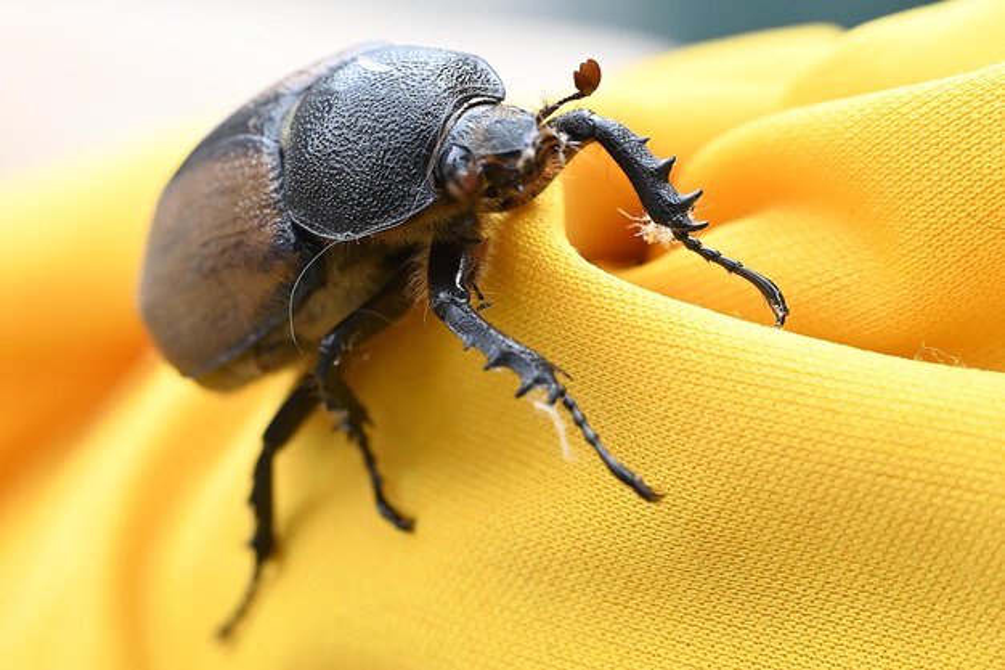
the black beetle at (x=362, y=233) distance to camera - 8.3 centimeters
